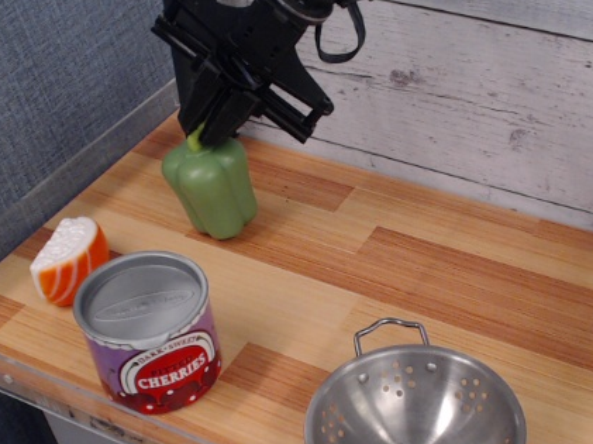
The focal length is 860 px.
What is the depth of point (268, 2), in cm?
42.2
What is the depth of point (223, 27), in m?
0.448
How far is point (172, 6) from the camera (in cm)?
44.5
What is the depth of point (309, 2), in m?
0.413
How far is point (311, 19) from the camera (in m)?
0.419
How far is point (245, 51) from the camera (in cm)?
44.5
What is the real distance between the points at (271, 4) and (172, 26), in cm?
6.3
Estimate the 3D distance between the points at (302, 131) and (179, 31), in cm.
8.3
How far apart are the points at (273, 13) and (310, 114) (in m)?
0.064
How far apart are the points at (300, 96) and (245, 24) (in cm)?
4.8
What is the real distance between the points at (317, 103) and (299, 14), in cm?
5.8
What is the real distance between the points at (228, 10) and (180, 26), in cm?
2.7
